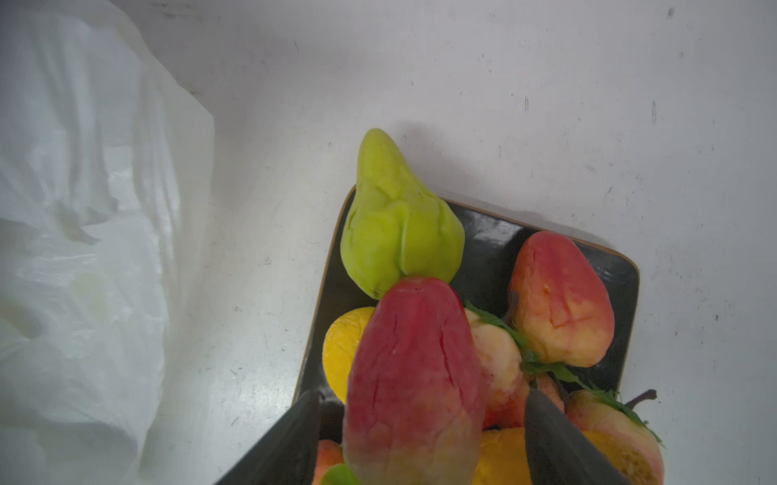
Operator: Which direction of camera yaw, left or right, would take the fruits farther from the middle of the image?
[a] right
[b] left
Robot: [b]
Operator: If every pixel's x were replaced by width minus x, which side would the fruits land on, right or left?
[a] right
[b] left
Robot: [b]
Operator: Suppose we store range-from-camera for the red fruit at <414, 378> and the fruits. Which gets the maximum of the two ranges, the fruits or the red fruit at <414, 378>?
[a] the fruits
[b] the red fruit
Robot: [a]
